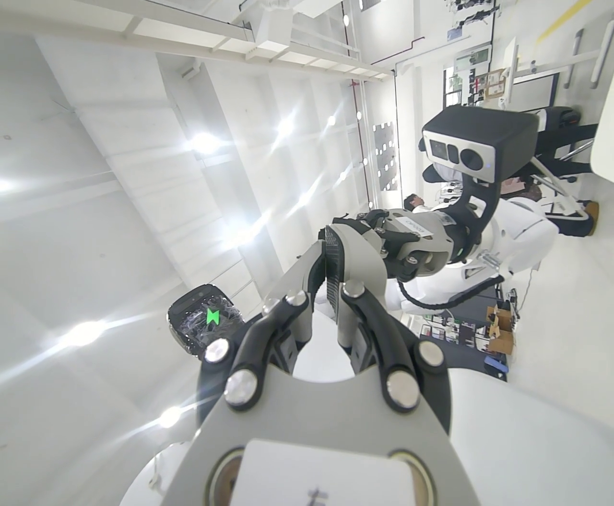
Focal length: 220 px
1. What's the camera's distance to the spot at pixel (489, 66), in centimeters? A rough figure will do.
473 centimeters.
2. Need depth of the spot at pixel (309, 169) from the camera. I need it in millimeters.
6117 millimeters.
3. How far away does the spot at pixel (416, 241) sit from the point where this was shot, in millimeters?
203 millimeters.
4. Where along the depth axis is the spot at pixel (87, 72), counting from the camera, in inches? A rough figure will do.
133 inches.
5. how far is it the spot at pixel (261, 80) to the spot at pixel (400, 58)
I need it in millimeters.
3789 millimeters.
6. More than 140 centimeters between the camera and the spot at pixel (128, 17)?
Yes.
